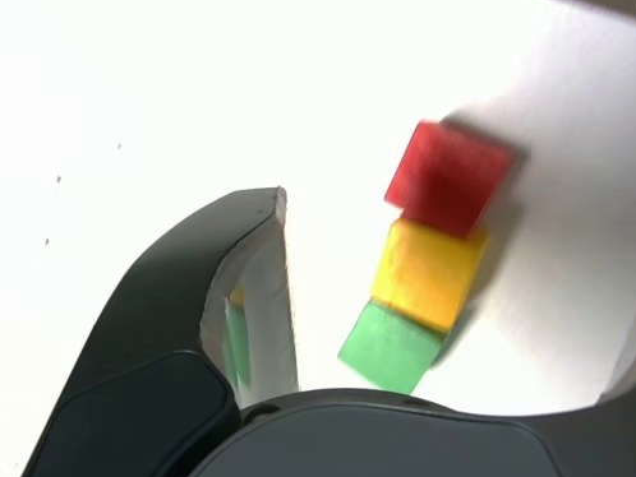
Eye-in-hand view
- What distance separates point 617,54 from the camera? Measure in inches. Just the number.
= 8.4
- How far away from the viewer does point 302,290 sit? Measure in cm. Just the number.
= 30.3
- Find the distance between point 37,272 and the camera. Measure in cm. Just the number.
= 41.4
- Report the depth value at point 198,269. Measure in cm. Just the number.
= 8.8
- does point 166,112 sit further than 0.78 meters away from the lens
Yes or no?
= no
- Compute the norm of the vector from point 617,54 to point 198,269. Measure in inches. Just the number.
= 8.2
